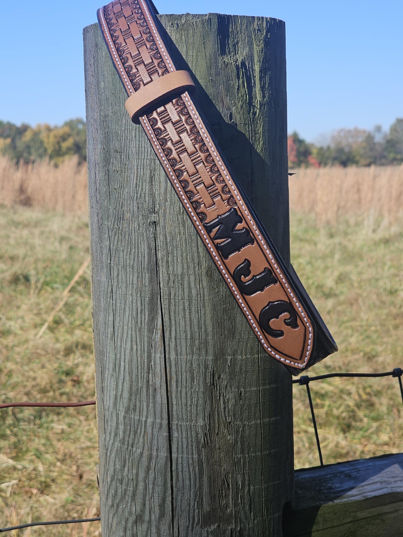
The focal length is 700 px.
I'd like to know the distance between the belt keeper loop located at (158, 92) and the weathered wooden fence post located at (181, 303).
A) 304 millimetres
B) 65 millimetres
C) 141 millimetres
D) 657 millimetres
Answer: C)
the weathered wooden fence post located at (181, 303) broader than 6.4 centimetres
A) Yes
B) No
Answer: A)
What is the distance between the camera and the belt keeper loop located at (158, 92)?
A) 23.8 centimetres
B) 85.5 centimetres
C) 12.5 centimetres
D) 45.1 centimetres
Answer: D)
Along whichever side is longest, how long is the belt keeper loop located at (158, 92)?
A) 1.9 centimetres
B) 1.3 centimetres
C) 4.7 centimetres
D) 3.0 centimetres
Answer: C)
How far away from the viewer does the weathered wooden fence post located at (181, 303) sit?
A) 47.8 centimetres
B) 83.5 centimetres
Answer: A)
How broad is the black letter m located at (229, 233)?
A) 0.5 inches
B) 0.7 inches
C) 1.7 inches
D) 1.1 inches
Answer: D)
